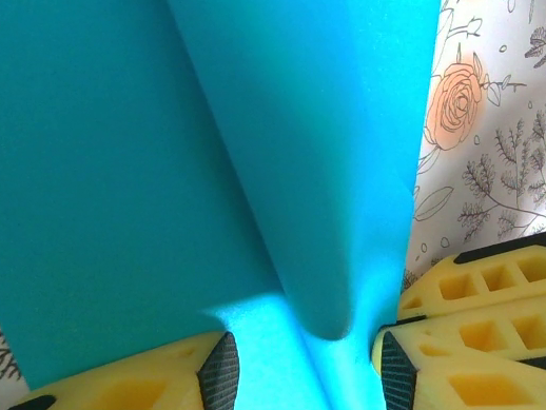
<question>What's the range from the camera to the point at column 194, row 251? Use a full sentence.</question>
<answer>From the lens, the point at column 194, row 251 is about 0.082 m away.</answer>
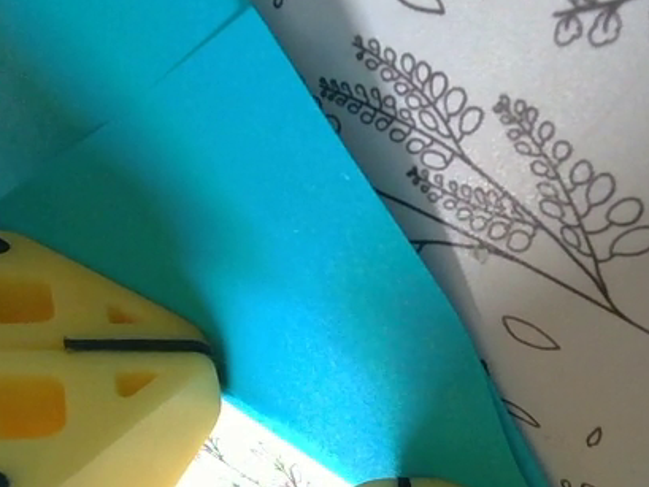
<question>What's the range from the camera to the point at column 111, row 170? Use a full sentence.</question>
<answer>From the lens, the point at column 111, row 170 is about 0.092 m away.</answer>
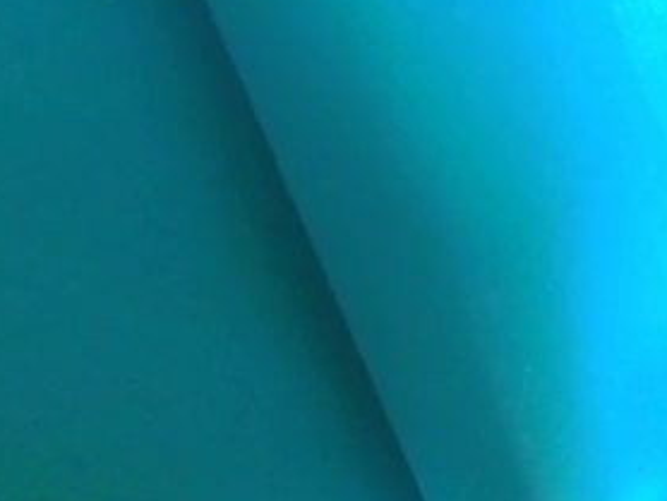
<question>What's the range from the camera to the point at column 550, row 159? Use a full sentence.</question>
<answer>From the lens, the point at column 550, row 159 is about 0.087 m away.</answer>
